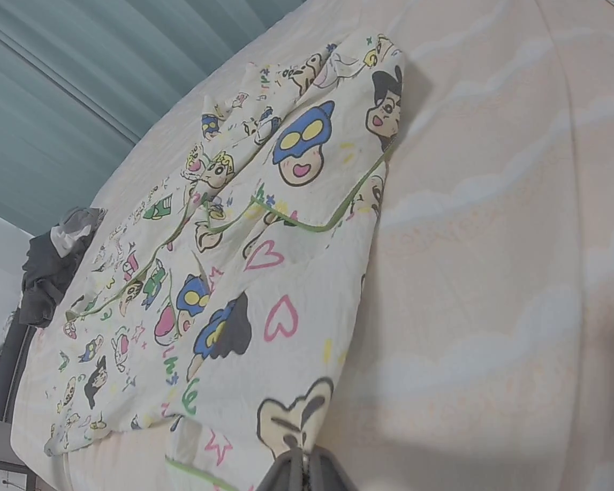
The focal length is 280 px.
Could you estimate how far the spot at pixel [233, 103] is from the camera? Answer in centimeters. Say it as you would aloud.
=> Forty-five centimetres
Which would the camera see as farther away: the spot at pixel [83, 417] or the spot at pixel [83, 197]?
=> The spot at pixel [83, 197]
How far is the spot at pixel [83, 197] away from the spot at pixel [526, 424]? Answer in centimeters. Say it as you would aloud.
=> Two hundred sixty-one centimetres
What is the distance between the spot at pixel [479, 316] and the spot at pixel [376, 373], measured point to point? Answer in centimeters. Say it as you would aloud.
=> Five centimetres
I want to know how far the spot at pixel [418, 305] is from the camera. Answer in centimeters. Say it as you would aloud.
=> Eleven centimetres
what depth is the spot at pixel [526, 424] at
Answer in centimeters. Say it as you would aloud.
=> Six centimetres
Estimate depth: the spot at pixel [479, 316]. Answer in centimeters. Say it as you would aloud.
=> Nine centimetres
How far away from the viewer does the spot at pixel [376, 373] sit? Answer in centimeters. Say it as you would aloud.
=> Ten centimetres
